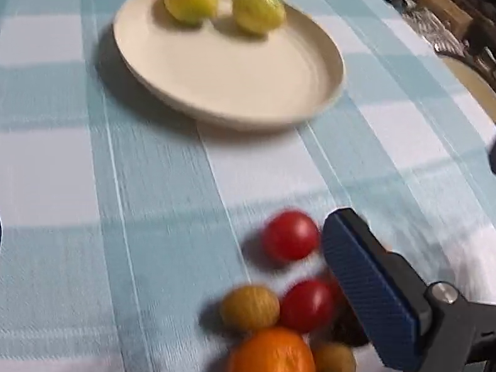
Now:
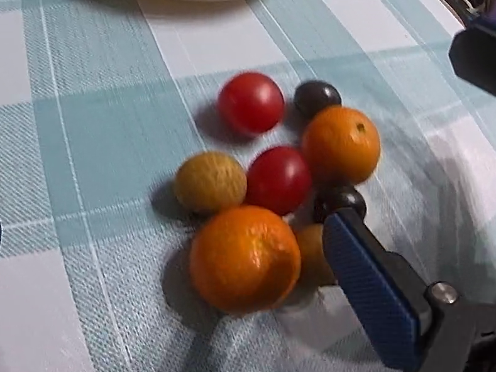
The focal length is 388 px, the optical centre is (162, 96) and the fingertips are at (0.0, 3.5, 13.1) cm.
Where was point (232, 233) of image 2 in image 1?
[263, 352]
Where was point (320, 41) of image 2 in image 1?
[359, 163]
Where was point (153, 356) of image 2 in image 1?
out of view
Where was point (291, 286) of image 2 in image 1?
out of view
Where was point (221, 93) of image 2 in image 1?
[266, 228]
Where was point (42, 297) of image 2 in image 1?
out of view
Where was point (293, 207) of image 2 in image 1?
[316, 327]
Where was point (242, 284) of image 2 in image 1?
out of view
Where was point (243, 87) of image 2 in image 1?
[285, 224]
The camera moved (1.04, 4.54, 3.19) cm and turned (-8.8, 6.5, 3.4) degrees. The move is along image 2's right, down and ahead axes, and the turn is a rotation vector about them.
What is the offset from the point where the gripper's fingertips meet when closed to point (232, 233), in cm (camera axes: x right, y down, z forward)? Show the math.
In image 1: (263, 352)
Lens distortion: too large to triangulate
Depth: about 14.4 cm
Right of the camera: about 2.8 cm
Down from the camera: about 5.4 cm
From the fingertips = (right, down, depth) - fingertips = (2.8, 5.4, 14.4) - (0.0, 3.5, 13.1) = (2.8, 1.9, 1.3) cm
If I closed now, would that point be between the fingertips? no
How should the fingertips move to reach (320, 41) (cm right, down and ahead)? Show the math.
In image 1: (359, 163)
Lens distortion: too large to triangulate
Depth: about 29.0 cm
Right of the camera: about 12.7 cm
Down from the camera: about -4.4 cm
From the fingertips = (right, down, depth) - fingertips = (12.7, -4.4, 29.0) - (0.0, 3.5, 13.1) = (12.7, -7.9, 15.9) cm
If I closed now, would that point be between the fingertips? no
